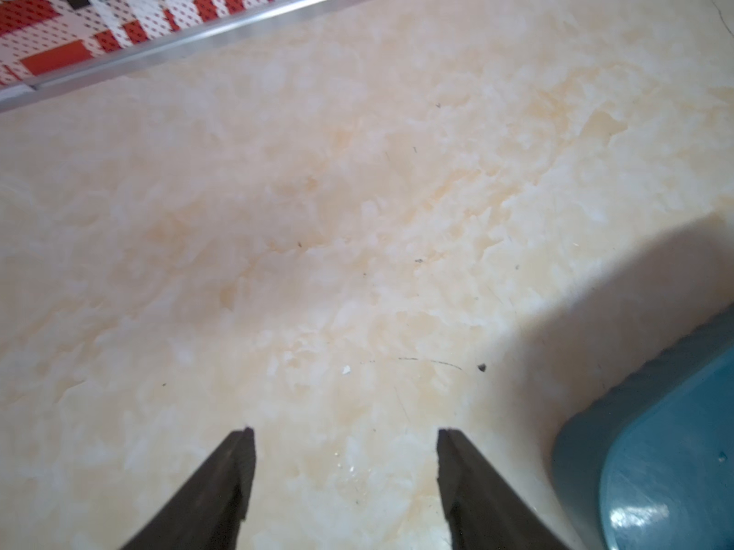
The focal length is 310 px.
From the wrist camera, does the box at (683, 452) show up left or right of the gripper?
Right.
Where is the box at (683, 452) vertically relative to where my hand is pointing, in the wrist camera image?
11.1 centimeters down.
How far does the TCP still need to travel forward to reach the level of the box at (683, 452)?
7.3 centimeters.
